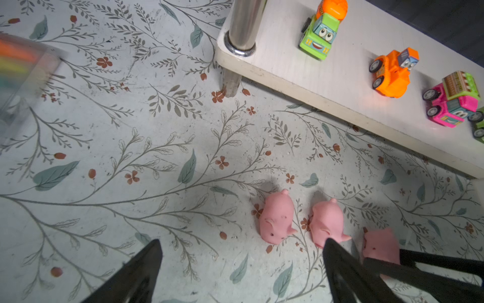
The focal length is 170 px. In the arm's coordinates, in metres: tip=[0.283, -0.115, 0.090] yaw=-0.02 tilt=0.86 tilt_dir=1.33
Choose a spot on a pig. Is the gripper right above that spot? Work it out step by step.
Pig: pixel (276, 217)
Where the gripper would land: (220, 238)
Offset right in the image ≈ 0.049 m
Offset up in the image ≈ 0.017 m
Image right, in the arm's axes = (cos(yaw), sin(yaw)) = (cos(-0.02), sin(-0.02)) = (1.000, -0.020)
Image up, in the arm's axes = (-sin(yaw), cos(yaw)) = (0.020, 1.000)
Move = offset right × image right + offset up × image up = 0.049 × (1.000, -0.020) + 0.017 × (0.020, 1.000) = (0.049, 0.016) m
Goal = tip + move = (0.283, -0.115) + (0.049, 0.016) = (0.332, -0.099) m
Length of the move = √(0.049² + 0.016²) = 0.052 m
Lined up (within 0.02 m)? 0.052 ≥ 0.02, so no
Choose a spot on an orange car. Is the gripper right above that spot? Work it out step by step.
Orange car: pixel (390, 67)
Where the gripper would land: (220, 238)
Offset right in the image ≈ 0.161 m
Offset up in the image ≈ 0.154 m
Image right, in the arm's axes = (cos(yaw), sin(yaw)) = (cos(-0.02), sin(-0.02)) = (1.000, -0.020)
Image up, in the arm's axes = (-sin(yaw), cos(yaw)) = (0.020, 1.000)
Move = offset right × image right + offset up × image up = 0.161 × (1.000, -0.020) + 0.154 × (0.020, 1.000) = (0.164, 0.151) m
Goal = tip + move = (0.283, -0.115) + (0.164, 0.151) = (0.447, 0.036) m
Length of the move = √(0.164² + 0.151²) = 0.223 m
Lined up (within 0.02 m)? 0.223 ≥ 0.02, so no
